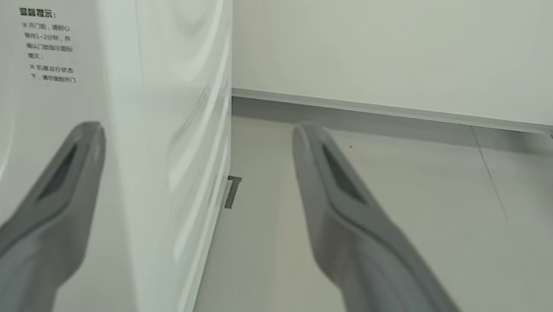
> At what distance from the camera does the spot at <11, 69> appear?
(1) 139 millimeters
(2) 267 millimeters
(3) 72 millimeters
2
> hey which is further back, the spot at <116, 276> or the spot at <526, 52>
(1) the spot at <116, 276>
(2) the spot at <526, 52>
2
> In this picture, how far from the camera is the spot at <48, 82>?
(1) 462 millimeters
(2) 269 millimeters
2
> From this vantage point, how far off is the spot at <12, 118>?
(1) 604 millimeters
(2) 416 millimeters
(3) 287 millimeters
3
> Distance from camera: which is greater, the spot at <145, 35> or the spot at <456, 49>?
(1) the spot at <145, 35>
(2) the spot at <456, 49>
2
